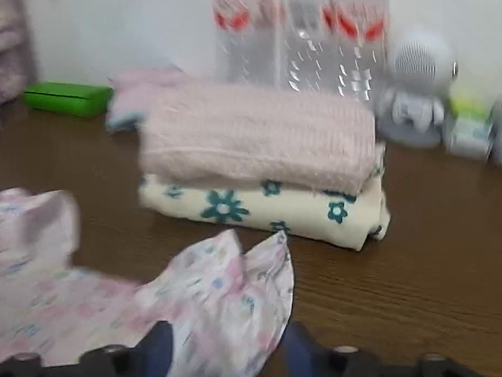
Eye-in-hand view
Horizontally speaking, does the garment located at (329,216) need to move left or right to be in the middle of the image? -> left
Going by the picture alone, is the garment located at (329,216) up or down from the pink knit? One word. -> down
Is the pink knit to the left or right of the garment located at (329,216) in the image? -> left
